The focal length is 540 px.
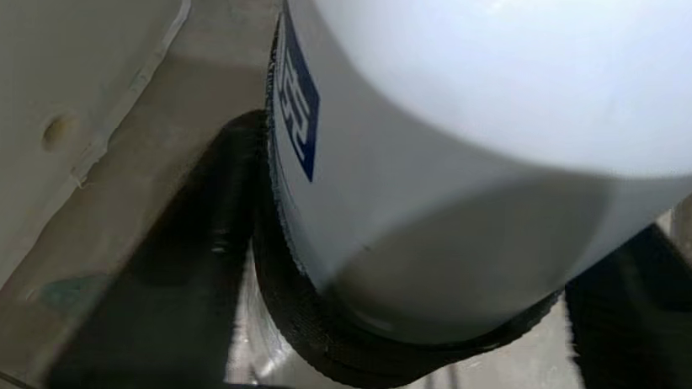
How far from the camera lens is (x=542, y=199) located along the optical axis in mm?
52

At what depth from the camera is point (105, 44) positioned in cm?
24.0

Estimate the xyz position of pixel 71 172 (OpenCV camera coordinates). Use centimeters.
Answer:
(-12.8, -1.1, 25.4)

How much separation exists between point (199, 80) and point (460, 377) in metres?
0.205

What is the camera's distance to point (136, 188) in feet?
0.870

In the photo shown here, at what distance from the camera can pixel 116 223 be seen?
0.257m

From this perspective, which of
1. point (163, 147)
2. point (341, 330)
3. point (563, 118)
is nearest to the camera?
point (563, 118)

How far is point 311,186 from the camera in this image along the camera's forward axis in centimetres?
6.8

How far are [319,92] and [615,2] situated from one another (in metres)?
0.029

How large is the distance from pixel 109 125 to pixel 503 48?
259 millimetres

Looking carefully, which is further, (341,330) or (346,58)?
(341,330)

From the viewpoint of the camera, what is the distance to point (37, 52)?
7.88 inches

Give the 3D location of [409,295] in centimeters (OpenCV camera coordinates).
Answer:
(0.8, 1.3, 7.3)

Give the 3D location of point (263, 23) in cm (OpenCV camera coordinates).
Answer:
(-4.9, -10.1, 31.4)

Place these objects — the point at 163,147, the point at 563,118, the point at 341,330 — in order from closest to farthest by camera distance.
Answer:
the point at 563,118
the point at 341,330
the point at 163,147

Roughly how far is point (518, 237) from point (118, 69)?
24.6 centimetres

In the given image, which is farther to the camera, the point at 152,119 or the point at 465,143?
the point at 152,119

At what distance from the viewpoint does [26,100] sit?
20.6 cm

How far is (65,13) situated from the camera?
20.6cm

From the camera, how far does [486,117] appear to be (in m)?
0.047

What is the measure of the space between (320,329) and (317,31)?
0.057 m

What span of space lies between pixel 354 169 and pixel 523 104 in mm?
20

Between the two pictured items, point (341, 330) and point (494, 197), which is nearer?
point (494, 197)
